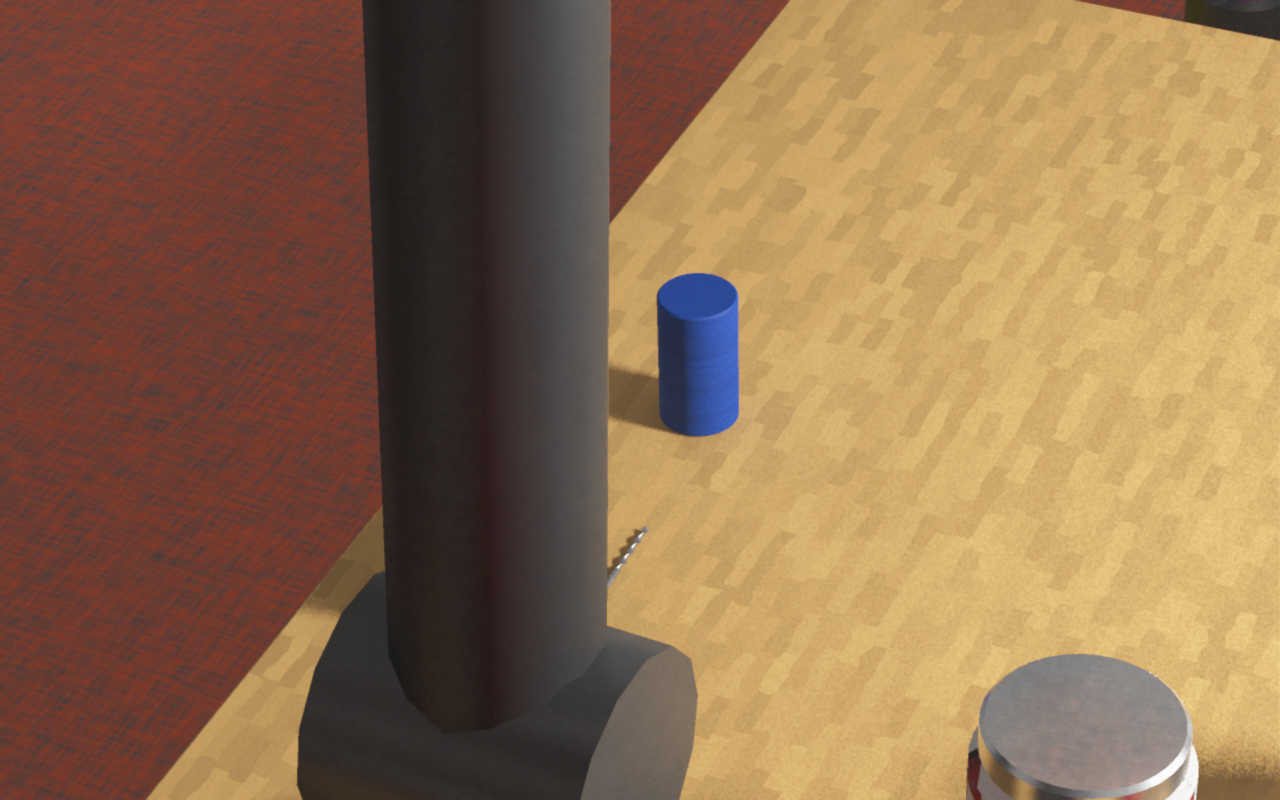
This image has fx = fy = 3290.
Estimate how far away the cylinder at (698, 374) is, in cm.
151.4
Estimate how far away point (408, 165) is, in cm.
103.6
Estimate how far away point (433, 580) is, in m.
1.120
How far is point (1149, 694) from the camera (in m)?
1.206
